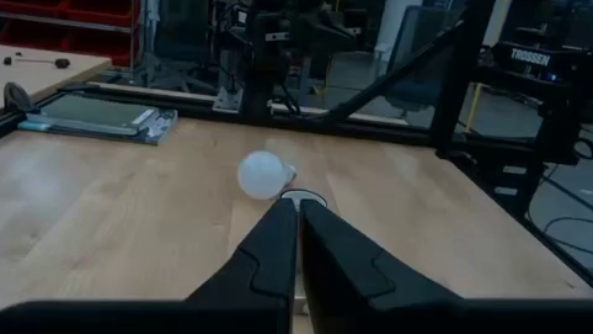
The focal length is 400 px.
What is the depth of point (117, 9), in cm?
332.0
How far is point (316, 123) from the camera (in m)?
0.749
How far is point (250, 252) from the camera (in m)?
0.073
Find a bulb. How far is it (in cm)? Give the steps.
Pixel: (266, 174)
Edges: (245, 158), (280, 190)
Size in the image = sqrt((280 - 245)**2 + (190 - 158)**2) = 47 px
True size ~ 5.6 cm
Distance from the camera = focal length * true size / size in the image = 400 * 5.6 / 47 = 47.7 cm
